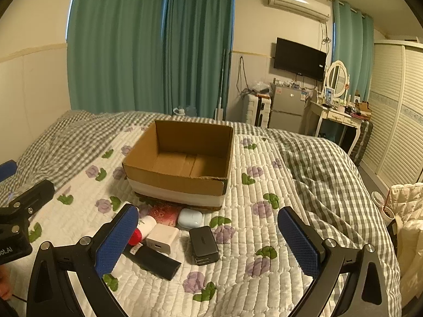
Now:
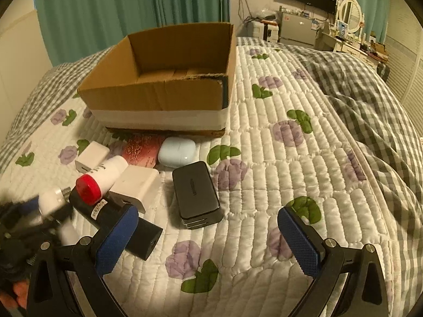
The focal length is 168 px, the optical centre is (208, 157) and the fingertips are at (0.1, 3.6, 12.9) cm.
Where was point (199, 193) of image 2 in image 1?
[206, 243]
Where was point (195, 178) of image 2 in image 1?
[204, 235]
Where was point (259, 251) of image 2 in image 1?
[241, 275]
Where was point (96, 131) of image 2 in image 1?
[125, 192]
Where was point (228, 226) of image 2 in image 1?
[222, 263]
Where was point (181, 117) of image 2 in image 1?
[194, 197]
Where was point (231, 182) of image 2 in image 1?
[225, 239]
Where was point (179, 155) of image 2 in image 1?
[192, 221]
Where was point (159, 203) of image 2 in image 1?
[178, 249]
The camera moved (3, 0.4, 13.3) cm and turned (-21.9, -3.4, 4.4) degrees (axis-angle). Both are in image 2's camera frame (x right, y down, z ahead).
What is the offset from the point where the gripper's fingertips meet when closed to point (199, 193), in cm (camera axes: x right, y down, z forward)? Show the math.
In image 1: (206, 243)
Lens distortion: too large to triangulate
Depth by eye ≈ 16.7 cm
Right of the camera = (x - centre x) × depth / focal length = (199 - 208) × 16.7 / 168 = -0.9 cm
Down from the camera = (y - centre y) × depth / focal length = (193 - 157) × 16.7 / 168 = 3.6 cm
From the fingertips = (right, down, depth) - fingertips = (-0.9, 3.6, 16.7) - (0.1, 3.6, 12.9) = (-1.0, 0.0, 3.8) cm
If I closed now, would that point be between the fingertips? no
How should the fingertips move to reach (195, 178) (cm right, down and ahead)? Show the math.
In image 1: (204, 235)
Lens distortion: small
Without the rotation = (204, 235) rotated by (21.9, 3.4, -4.4) degrees = (217, 166)
Parallax in x = 217 - 195 = 22 px
Pixels from centre = 217 - 208 = 9 px
Depth = (focal length × move right - pixels from centre × move ahead) / parallax = (168 × 3 - 9 × 13.3) / 22 = (504 - 119.7) / 22 = 384.3 / 22 = 17.5 cm
Right of the camera = (x - centre x) × depth / focal length = (195 - 208) × 17.5 / 168 = -1.4 cm
Down from the camera = (y - centre y) × depth / focal length = (178 - 157) × 17.5 / 168 = 2.2 cm
From the fingertips = (right, down, depth) - fingertips = (-1.4, 2.2, 17.5) - (0.1, 3.6, 12.9) = (-1.5, -1.4, 4.6) cm
If I closed now, would that point be between the fingertips? no
